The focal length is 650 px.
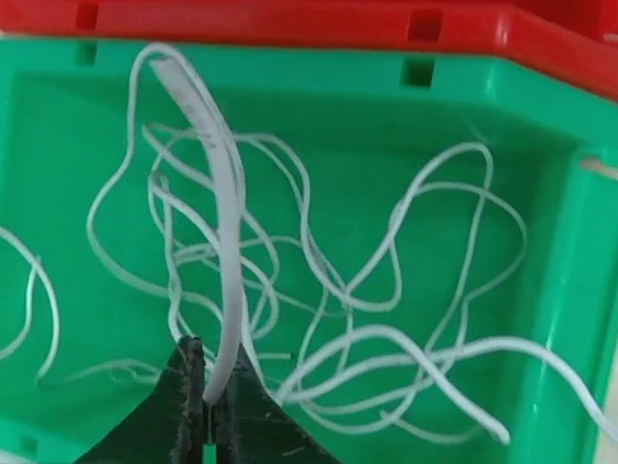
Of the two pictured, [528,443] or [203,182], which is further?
[203,182]

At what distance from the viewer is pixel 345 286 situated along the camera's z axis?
0.745ft

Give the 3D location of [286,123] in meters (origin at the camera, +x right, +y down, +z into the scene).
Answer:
(-0.007, -0.032, 0.195)

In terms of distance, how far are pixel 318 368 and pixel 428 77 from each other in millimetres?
112

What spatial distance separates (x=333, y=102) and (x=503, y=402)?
0.299ft

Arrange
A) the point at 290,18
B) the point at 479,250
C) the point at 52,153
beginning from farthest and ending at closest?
the point at 479,250 → the point at 52,153 → the point at 290,18

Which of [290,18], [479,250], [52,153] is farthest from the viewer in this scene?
[479,250]

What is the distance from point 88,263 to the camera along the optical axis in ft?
0.680

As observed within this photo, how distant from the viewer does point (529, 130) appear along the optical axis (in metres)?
0.161

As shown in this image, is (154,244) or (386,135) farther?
(154,244)

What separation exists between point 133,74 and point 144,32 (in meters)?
0.011

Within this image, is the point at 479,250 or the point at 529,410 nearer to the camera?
the point at 529,410

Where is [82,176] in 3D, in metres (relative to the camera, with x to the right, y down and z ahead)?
(-0.073, -0.018, 0.203)

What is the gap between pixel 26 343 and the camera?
0.622ft

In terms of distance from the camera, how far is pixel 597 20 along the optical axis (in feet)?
0.565

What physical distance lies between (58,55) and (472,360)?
0.154 meters

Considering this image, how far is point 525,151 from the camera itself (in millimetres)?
183

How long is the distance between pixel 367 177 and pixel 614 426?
0.108 m

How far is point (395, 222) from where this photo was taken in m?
0.223

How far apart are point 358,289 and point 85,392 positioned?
9.9 centimetres

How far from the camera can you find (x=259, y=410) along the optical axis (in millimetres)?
101

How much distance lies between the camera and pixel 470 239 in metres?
0.217

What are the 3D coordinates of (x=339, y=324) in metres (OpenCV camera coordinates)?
(0.010, 0.032, 0.228)
